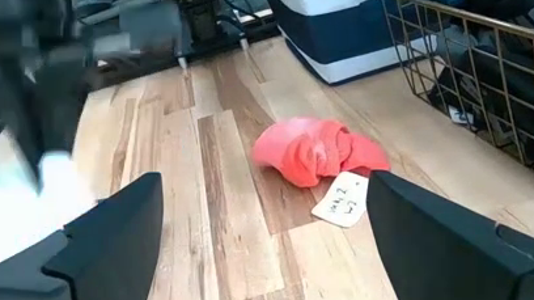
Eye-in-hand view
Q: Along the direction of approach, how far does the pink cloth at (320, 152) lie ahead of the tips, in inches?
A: around 8.4 inches
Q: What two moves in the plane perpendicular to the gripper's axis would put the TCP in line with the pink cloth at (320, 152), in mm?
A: right by 60 millimeters, down by 92 millimeters
